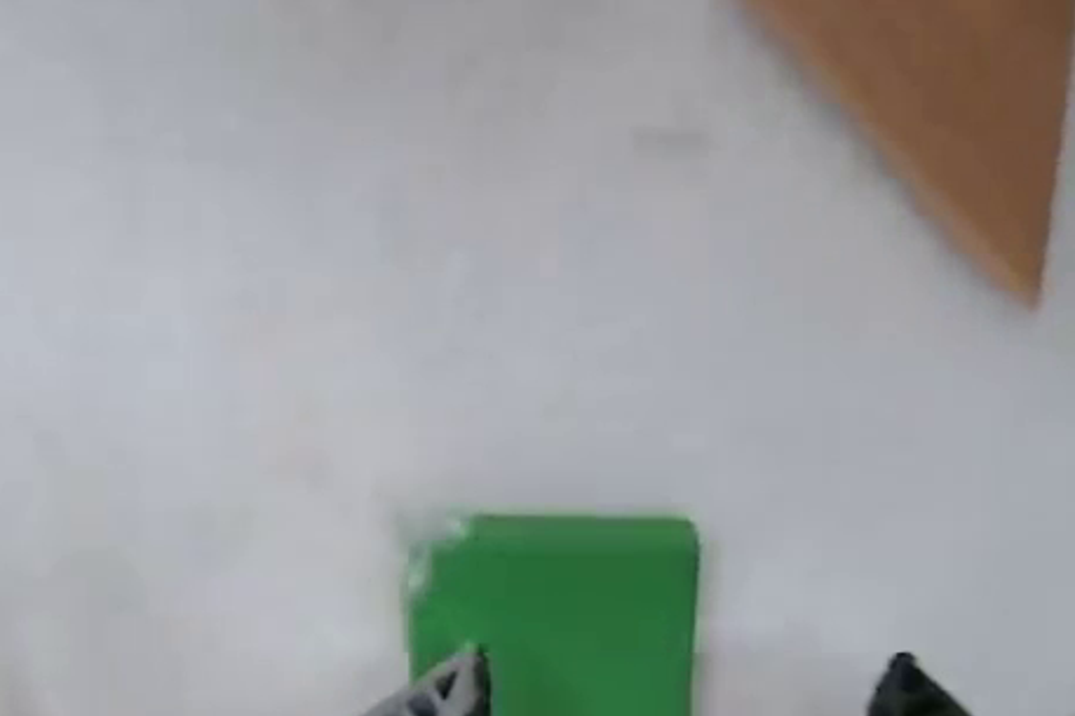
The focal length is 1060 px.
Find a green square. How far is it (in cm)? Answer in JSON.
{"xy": [559, 644], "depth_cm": 13.5}
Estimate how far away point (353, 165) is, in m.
0.115
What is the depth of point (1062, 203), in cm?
11.5
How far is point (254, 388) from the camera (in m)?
0.126
